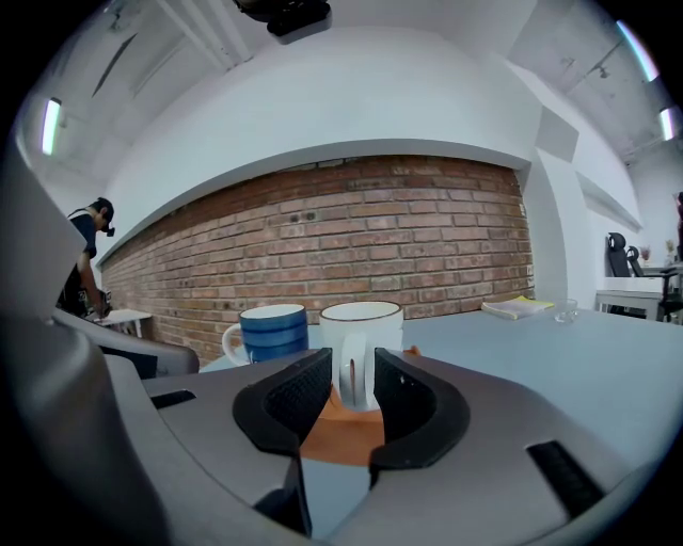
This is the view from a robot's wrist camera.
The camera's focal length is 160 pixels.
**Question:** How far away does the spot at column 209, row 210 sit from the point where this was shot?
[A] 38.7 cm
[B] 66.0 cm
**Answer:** [B]

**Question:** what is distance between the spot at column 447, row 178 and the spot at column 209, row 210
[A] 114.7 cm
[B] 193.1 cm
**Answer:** [A]

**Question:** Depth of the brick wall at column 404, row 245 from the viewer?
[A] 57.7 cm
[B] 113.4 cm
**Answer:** [A]

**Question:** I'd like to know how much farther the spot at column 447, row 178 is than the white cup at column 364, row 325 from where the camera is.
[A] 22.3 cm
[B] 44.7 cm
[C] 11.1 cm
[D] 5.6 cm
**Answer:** [B]

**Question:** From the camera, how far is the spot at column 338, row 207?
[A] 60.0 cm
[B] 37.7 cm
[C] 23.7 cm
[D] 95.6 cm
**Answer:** [A]

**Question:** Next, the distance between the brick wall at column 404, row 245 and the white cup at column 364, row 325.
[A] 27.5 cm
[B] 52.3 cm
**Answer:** [B]

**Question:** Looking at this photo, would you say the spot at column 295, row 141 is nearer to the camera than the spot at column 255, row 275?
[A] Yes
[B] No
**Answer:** [A]

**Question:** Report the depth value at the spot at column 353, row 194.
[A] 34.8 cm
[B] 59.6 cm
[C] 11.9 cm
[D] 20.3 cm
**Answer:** [B]

